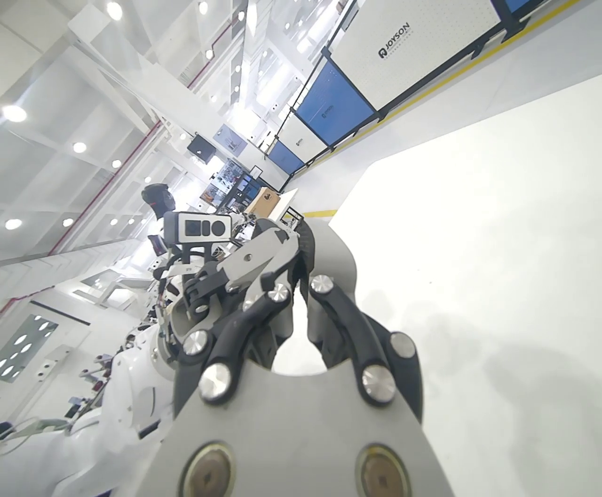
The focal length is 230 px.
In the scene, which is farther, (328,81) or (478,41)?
(328,81)

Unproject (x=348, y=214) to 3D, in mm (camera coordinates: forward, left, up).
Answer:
(579, -119, 60)

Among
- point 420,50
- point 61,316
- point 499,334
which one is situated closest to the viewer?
point 499,334

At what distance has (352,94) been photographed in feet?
8.909

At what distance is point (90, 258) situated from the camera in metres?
4.771

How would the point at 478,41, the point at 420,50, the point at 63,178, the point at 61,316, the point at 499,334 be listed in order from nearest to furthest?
the point at 499,334 < the point at 478,41 < the point at 420,50 < the point at 63,178 < the point at 61,316

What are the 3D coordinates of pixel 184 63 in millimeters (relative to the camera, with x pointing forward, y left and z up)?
(4110, 2359, 3362)

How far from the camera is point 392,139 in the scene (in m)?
2.196

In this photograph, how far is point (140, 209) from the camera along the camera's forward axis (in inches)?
210.54

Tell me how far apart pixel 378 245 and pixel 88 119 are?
5.293 meters

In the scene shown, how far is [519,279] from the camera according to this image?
0.672ft

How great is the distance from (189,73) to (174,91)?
4.791 ft

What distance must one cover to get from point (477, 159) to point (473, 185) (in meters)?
0.056

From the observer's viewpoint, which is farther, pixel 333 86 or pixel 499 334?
pixel 333 86

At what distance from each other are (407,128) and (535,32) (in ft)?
2.984

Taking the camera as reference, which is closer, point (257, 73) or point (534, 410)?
point (534, 410)

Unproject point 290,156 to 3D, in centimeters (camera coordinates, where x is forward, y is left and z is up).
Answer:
(499.9, 33.0, 185.8)

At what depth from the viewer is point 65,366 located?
3.963 meters

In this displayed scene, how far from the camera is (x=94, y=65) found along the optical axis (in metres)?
3.028

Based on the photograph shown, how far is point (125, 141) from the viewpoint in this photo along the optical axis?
173.63 inches

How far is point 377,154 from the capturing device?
2286mm

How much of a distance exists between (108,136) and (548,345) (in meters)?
5.874

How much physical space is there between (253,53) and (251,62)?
0.173m
